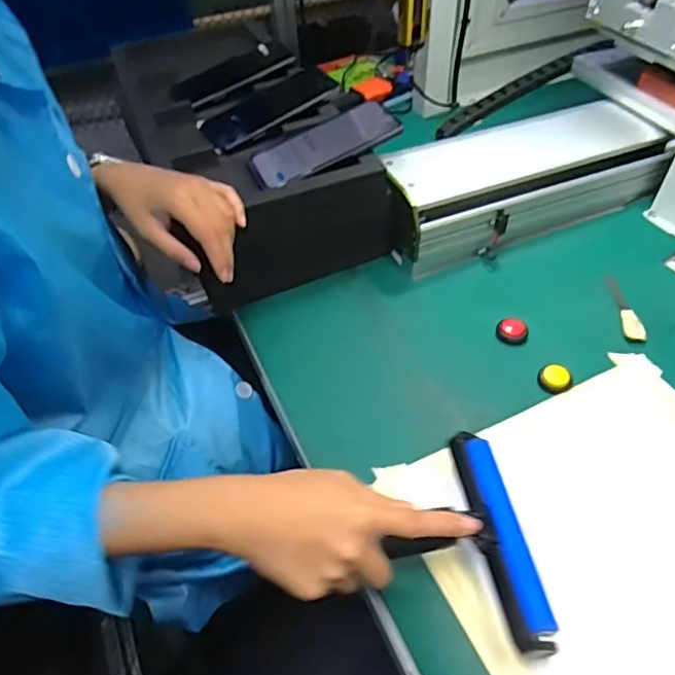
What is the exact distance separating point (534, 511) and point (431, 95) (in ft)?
2.19

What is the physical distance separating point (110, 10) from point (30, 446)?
94.5 centimetres

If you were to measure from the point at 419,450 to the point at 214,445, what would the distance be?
0.757ft

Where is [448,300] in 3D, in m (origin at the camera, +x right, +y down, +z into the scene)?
(0.122, -0.040, 0.642)

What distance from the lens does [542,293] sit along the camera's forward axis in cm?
63.9

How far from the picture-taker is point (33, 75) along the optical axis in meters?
0.49

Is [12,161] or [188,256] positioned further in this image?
[188,256]

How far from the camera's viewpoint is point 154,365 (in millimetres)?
633

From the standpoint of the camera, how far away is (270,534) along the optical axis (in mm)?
369

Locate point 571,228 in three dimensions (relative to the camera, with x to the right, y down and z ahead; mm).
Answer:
(286, -132, 709)

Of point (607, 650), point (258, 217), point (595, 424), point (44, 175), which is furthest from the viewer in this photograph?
point (258, 217)

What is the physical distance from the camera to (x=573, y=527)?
47.6 cm

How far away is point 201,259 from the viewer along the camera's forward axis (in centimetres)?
54.6

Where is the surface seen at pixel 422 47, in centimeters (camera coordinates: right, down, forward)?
(12.2, -41.5, 83.5)

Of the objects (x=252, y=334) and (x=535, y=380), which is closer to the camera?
(x=535, y=380)

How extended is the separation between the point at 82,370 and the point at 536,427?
40.9 cm

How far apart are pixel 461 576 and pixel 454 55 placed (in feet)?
2.48

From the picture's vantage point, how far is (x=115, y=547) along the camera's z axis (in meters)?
0.39

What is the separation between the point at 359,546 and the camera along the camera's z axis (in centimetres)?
37.0

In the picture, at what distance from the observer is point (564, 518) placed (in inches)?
18.96

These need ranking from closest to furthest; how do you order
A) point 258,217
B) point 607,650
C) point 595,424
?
point 607,650 → point 595,424 → point 258,217

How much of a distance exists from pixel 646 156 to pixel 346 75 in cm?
54.6

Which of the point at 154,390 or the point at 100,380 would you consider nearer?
the point at 100,380
